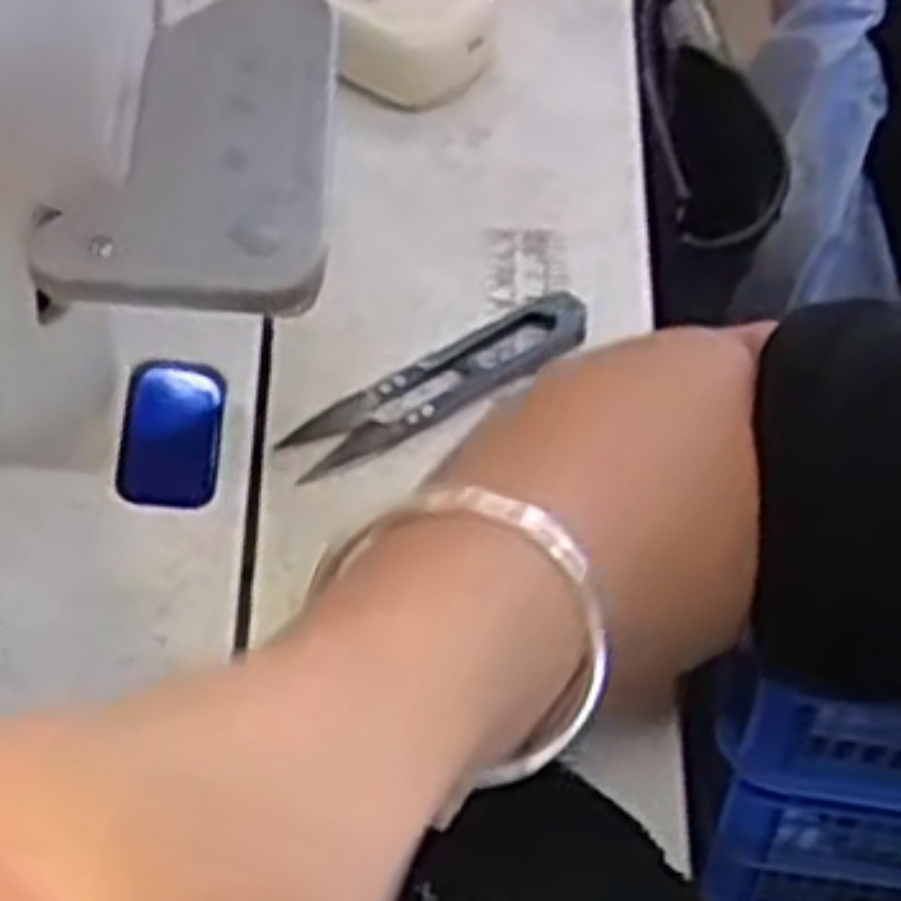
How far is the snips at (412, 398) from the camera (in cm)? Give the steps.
Opposite edges: (277, 452), (574, 295)
True size ≈ 10.1 cm
Size in the image = √((574 - 277)² + (452 - 295)²) = 336 px
Focal length ≈ 1580 px
Distance from the camera = focal length · true size / size in the image = 1580 · 10.1 / 336 = 47.5 cm
